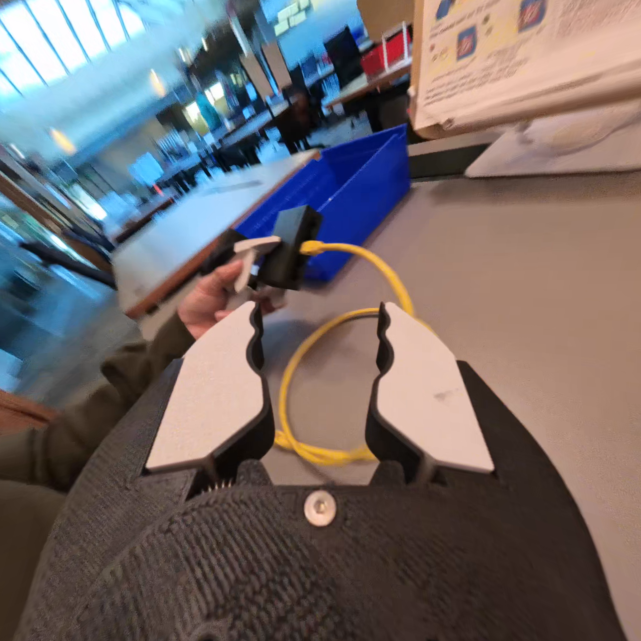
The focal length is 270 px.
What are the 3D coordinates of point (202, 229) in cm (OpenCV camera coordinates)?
(-39.2, -30.2, 89.2)

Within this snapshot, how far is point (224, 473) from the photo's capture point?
0.066 metres

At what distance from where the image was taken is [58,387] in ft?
8.936

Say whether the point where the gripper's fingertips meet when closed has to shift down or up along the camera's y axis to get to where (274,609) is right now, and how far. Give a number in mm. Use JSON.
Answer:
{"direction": "down", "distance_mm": 50}

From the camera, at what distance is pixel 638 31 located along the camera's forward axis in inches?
9.04

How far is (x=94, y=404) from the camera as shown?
324mm

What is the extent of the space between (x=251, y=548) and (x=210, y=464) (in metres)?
0.022

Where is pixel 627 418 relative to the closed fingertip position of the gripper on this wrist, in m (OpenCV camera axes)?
(0.194, 0.070, 0.025)

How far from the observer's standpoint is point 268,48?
2471mm

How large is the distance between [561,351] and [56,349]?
16.640 feet

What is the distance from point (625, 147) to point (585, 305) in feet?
0.852

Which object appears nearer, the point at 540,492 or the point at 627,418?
the point at 540,492

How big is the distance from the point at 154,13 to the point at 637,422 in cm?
724.6

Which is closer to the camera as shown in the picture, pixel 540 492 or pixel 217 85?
pixel 540 492

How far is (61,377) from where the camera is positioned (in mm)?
2885

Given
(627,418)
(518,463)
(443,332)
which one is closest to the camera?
(518,463)

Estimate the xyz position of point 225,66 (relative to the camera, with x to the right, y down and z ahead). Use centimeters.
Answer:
(-167.3, -448.7, 475.3)

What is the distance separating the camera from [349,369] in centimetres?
29.6

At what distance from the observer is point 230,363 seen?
0.088 metres

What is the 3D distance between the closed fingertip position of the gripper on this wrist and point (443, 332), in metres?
0.180

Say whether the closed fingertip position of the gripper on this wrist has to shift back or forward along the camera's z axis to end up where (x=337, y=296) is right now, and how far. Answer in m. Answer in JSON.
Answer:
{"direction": "forward", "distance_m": 0.250}

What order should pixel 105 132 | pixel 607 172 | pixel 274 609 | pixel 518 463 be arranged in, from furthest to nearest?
pixel 105 132 > pixel 607 172 > pixel 518 463 > pixel 274 609

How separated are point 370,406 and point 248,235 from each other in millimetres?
514

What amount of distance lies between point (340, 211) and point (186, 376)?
362 mm

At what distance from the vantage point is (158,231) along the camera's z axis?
1.334m

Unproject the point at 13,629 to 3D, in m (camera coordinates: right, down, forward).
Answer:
(-0.193, 0.195, 0.169)
